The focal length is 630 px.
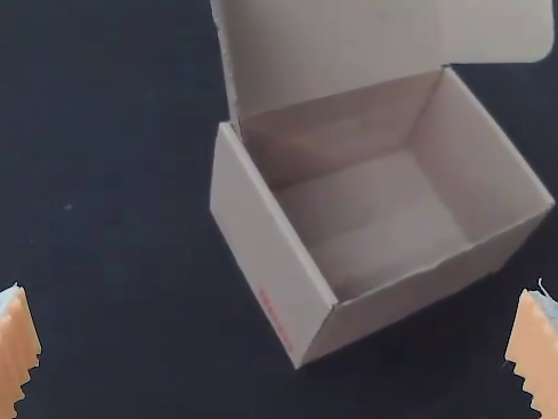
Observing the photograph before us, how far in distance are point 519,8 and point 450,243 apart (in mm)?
177

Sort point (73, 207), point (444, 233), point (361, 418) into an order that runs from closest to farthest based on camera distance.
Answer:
point (361, 418)
point (73, 207)
point (444, 233)

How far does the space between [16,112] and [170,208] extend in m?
0.15

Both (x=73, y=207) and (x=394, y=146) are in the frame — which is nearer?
(x=73, y=207)

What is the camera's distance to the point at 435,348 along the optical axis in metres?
0.39

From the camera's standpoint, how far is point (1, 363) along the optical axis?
0.347ft

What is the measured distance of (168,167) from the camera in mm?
439

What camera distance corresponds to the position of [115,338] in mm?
361

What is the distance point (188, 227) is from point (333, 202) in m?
0.10

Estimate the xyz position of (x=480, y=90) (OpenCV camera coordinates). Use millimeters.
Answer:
(188, -110, 553)

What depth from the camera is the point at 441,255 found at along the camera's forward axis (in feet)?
1.42

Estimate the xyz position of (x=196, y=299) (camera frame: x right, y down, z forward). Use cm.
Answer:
(-5.1, 5.6, 38.6)

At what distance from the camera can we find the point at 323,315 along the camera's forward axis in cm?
30.9

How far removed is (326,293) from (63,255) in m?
0.18

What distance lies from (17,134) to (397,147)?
29.0 cm

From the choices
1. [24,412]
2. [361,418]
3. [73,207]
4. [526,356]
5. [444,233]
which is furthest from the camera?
[444,233]

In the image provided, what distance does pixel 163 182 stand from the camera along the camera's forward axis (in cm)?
43.1

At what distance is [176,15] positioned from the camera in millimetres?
536

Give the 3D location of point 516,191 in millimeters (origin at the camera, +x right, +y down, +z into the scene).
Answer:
(157, -12, 392)

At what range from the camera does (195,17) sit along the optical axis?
21.20 inches

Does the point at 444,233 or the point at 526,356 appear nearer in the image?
the point at 526,356

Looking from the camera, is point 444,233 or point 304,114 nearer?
point 304,114

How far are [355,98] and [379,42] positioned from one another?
1.54 inches
